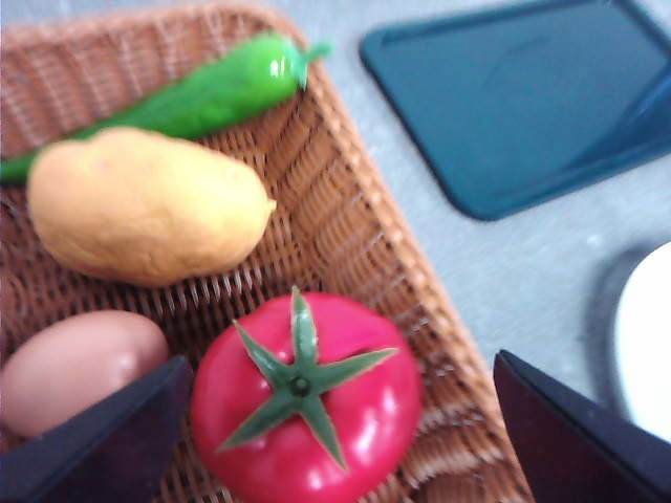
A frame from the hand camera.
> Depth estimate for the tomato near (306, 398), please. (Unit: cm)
15.0 cm
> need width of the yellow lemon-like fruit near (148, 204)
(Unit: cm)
6.2 cm
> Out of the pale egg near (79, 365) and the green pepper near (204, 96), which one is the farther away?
the green pepper
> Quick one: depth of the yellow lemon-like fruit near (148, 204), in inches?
7.1 in
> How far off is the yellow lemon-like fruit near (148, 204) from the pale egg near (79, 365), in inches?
2.5 in
